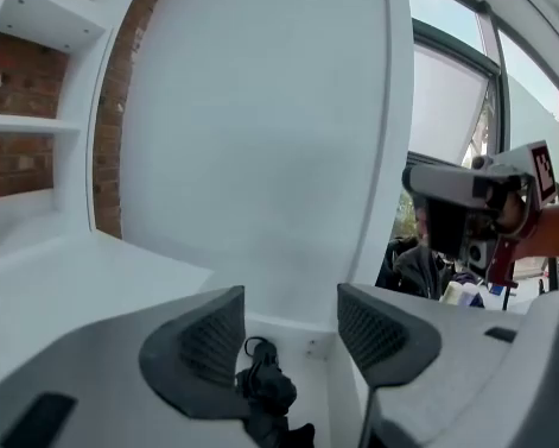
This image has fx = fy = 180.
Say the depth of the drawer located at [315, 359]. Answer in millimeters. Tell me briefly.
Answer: The depth of the drawer located at [315, 359] is 312 mm.
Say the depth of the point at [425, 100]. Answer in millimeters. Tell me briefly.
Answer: The depth of the point at [425, 100] is 705 mm.
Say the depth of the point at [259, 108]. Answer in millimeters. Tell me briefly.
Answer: The depth of the point at [259, 108] is 515 mm.
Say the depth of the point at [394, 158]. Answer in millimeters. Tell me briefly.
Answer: The depth of the point at [394, 158] is 506 mm.
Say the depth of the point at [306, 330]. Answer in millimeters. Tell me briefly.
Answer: The depth of the point at [306, 330] is 290 mm.
